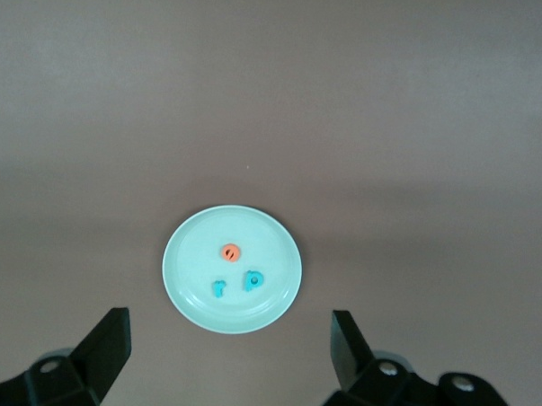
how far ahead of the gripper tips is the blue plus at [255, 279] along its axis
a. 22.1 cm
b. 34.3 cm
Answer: b.
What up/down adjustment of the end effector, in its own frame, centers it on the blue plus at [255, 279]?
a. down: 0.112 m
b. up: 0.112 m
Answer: a.
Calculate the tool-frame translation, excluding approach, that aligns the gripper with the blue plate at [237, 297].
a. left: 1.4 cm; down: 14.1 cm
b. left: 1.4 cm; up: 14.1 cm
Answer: a.
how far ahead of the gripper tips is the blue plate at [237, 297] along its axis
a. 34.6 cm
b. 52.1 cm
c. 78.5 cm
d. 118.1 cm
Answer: a.
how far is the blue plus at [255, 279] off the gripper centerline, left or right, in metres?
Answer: right: 0.013 m
